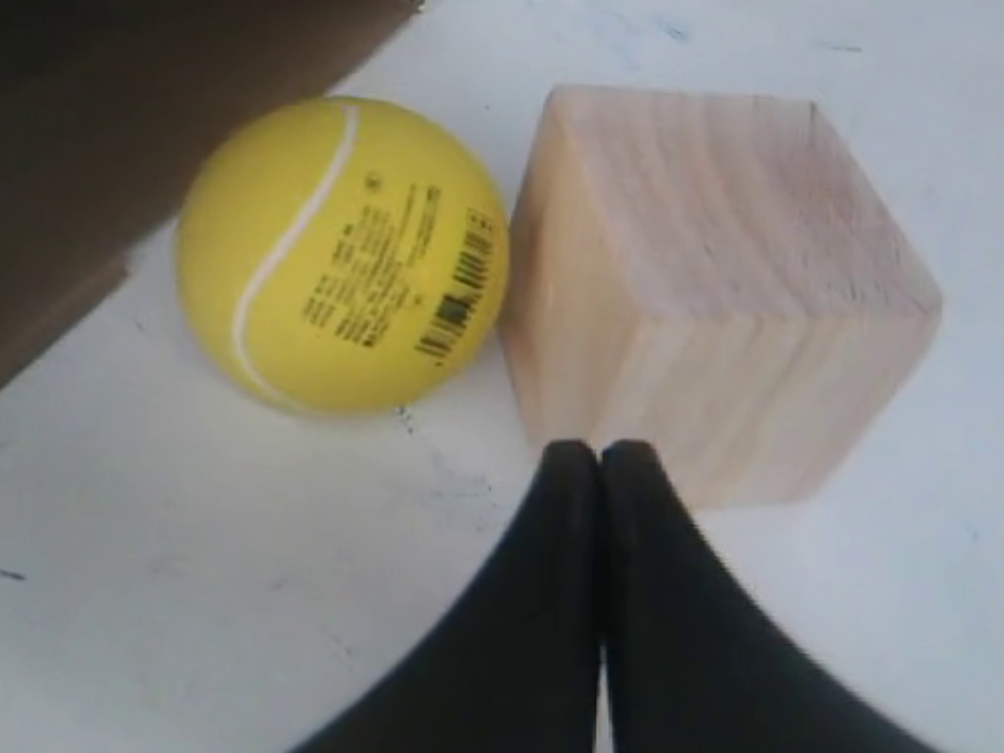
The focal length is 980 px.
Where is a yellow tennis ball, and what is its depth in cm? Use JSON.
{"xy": [340, 235], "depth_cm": 16.1}
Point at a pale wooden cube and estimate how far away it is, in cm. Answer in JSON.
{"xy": [720, 301], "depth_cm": 15.5}
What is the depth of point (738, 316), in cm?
15.4
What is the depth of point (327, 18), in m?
0.287
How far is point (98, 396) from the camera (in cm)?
18.5
